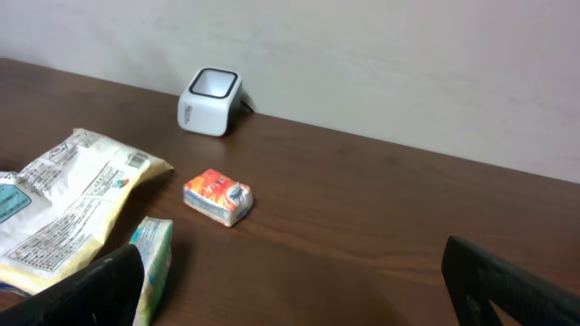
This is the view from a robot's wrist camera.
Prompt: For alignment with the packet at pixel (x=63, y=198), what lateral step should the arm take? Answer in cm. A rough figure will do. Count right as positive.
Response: -22

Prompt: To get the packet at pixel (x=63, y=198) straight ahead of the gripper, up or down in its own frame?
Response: down

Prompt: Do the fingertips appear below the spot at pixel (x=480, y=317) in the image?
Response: no

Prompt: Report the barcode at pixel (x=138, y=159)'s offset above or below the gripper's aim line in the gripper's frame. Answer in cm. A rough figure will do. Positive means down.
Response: 7

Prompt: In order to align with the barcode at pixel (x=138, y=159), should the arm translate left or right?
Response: left

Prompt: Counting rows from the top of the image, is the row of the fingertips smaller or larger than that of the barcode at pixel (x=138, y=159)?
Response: larger

